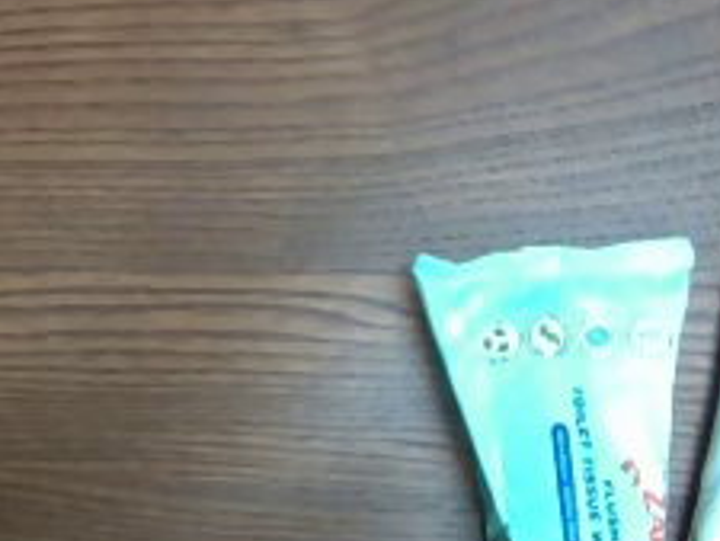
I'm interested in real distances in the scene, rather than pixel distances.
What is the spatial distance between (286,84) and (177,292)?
81 millimetres

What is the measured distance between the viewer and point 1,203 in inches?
14.12

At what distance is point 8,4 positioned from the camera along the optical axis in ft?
1.206

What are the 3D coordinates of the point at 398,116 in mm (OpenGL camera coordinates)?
(11, 51, -369)

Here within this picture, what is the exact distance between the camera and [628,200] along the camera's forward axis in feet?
1.209

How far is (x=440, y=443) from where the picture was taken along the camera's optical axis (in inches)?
13.98

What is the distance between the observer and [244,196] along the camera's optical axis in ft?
1.190

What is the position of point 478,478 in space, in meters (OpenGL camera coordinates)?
(0.038, -0.070, -0.354)

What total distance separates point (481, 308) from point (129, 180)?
12.8 cm

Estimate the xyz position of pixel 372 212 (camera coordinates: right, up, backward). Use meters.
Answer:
(0.003, 0.019, -0.364)

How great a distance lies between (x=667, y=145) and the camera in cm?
37.1

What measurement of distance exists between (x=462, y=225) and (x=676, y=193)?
0.069 meters

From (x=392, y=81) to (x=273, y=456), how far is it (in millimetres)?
134

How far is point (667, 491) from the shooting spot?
356 mm

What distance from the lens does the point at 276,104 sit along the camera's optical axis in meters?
0.367

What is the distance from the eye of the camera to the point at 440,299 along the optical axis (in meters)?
0.337

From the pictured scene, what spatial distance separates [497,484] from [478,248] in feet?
0.273

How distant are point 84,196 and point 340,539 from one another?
14.8cm
